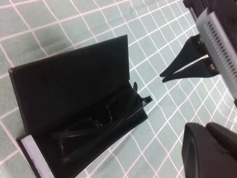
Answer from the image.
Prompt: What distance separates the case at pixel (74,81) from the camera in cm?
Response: I'd say 23.7 centimeters.

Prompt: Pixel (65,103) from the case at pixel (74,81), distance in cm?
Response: Roughly 2.5 centimeters.

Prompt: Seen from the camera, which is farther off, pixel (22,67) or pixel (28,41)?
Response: That's pixel (28,41).

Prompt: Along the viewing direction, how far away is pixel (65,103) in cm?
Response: Close to 23.7 centimeters.

